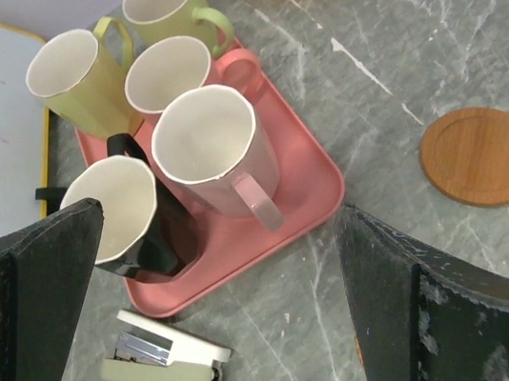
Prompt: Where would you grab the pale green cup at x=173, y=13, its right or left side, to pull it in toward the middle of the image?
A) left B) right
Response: B

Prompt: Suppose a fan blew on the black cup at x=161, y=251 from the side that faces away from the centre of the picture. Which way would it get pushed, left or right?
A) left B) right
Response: B

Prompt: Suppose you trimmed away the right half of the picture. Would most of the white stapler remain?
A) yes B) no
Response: A

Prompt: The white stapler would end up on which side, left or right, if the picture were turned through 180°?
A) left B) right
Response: B

